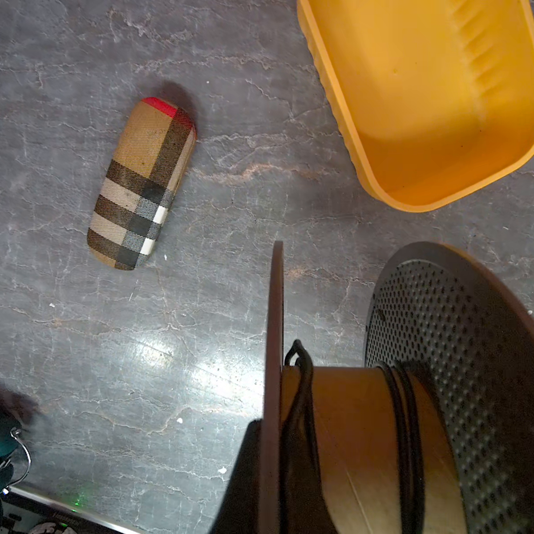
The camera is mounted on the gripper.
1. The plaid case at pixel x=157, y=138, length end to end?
15.5 cm
